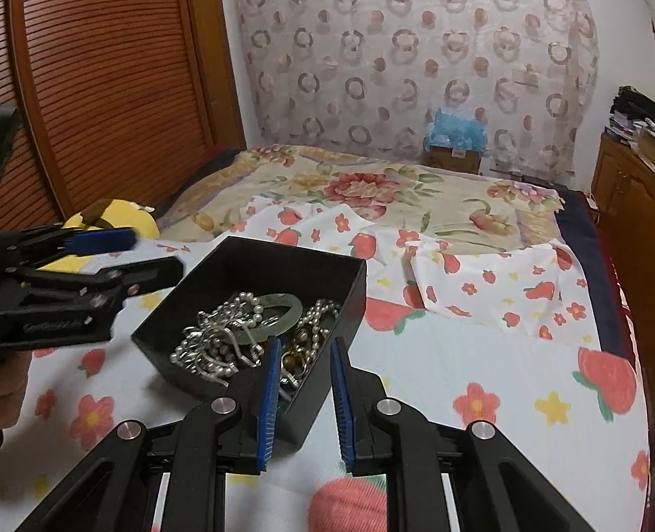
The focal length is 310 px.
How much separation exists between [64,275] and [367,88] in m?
1.980

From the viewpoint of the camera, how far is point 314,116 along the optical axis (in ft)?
6.363

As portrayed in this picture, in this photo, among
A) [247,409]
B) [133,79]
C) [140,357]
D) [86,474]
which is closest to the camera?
[86,474]

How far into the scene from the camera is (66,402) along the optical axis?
0.616 feet

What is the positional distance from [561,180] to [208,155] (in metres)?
1.997

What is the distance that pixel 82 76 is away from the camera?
57.3 centimetres

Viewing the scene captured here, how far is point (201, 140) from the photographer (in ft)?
3.790

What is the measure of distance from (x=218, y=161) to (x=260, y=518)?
4.220 feet

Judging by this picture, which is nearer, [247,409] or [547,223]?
[247,409]

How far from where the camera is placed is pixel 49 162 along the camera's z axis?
565 millimetres

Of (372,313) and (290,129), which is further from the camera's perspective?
(290,129)

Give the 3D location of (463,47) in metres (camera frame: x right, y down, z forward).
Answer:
(0.807, -1.249, 1.326)

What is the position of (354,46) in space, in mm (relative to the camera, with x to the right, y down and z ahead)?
(189, -1341, 1542)

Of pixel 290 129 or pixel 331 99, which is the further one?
pixel 290 129

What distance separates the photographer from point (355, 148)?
1.985 m

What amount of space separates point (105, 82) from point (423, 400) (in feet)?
3.663

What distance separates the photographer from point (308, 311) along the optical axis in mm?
267

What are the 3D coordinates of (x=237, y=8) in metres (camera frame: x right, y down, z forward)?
(-0.587, -1.813, 1.537)

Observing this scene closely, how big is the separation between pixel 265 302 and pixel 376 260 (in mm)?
495

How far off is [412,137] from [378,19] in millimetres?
796

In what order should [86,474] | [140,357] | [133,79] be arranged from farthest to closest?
[133,79] → [140,357] → [86,474]

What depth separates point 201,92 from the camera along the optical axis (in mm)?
1061

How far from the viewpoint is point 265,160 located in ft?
4.119
